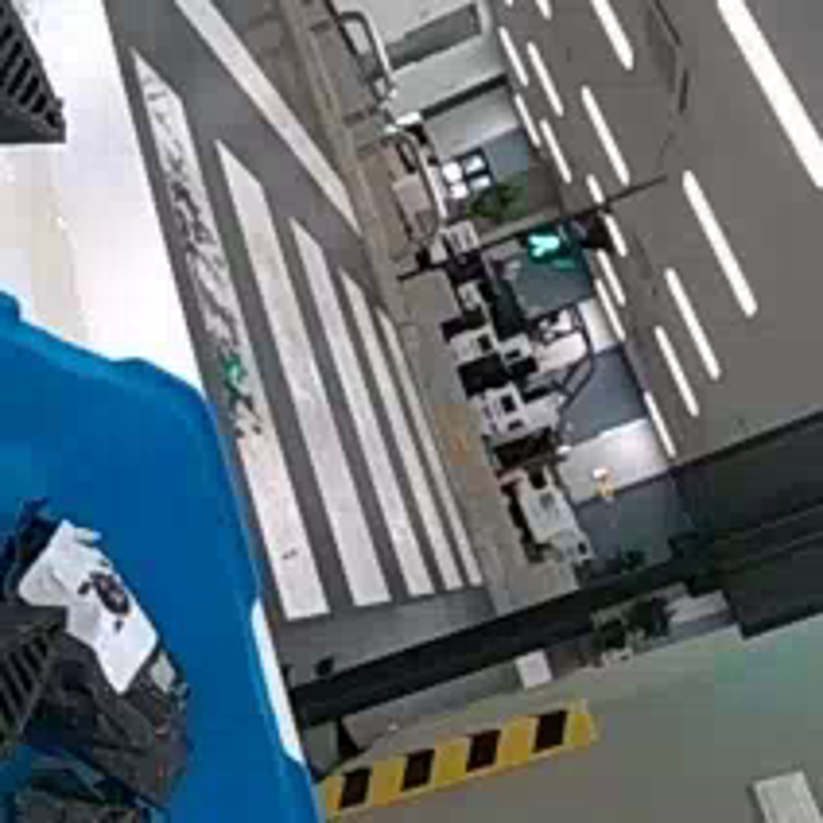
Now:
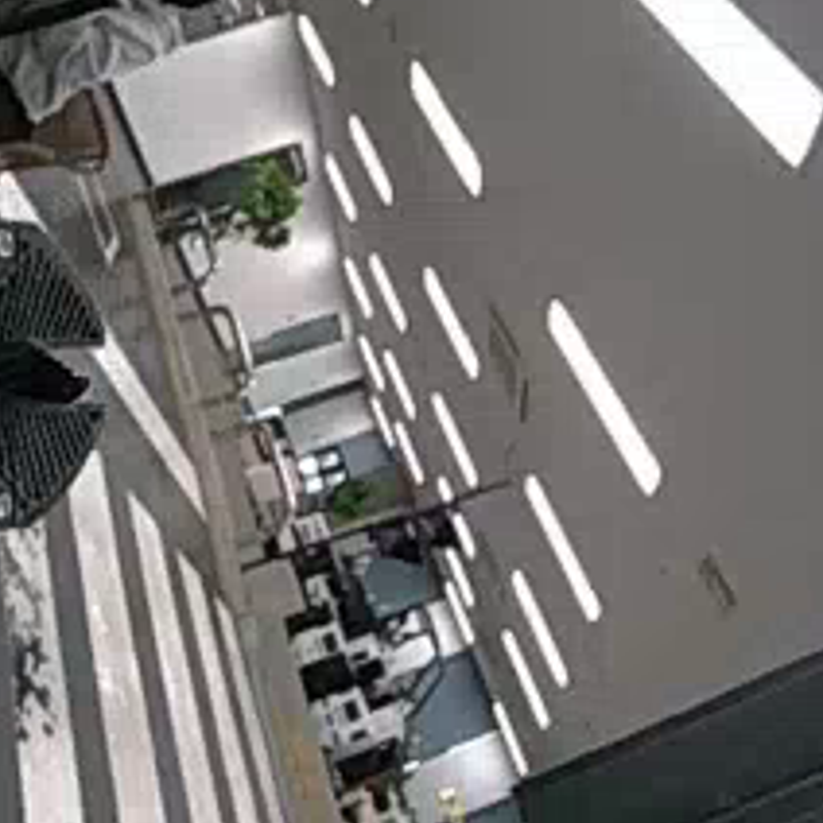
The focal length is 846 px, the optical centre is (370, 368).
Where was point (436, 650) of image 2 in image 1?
[588, 346]
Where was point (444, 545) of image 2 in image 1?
[596, 246]
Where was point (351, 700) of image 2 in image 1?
[506, 394]
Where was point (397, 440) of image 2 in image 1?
[544, 139]
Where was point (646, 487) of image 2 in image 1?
[817, 179]
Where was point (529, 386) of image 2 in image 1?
[690, 72]
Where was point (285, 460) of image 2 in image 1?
[430, 169]
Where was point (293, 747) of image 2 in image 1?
[456, 437]
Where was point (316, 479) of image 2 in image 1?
[461, 185]
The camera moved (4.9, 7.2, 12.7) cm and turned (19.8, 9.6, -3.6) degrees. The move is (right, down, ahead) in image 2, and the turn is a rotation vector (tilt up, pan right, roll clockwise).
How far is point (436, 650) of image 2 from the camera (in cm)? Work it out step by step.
Same point in image 1: (588, 346)
Lens distortion: small
Without the rotation = (588, 346) rotated by (-19.8, -9.6, 3.6) degrees = (440, 655)
Disparity in y = 655 − 650 = 5 px, too small to triangulate
Depth ≈ 814.7 cm
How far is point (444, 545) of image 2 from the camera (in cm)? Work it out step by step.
Same point in image 1: (596, 246)
Lens distortion: small
Without the rotation = (596, 246) rotated by (-19.8, -9.6, 3.6) degrees = (448, 551)
Disparity in y = 551 − 545 = 6 px, too small to triangulate
Depth ≈ 808.7 cm
